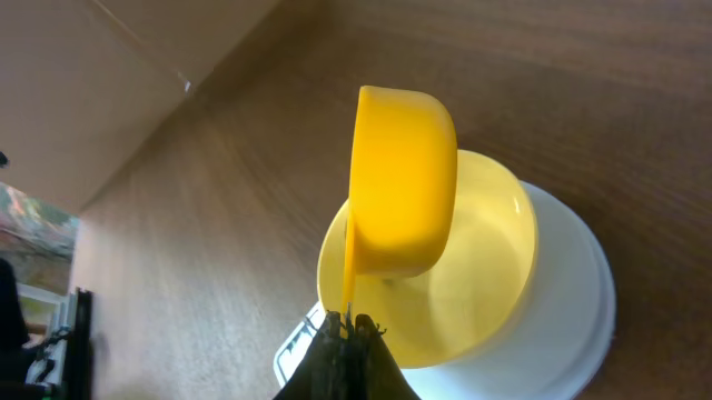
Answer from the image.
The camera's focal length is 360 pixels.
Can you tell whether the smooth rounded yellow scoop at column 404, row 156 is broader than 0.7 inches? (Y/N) Y.
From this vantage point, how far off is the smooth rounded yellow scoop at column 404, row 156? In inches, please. 4.1 inches.
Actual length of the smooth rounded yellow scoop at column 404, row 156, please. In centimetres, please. 6.1 centimetres.
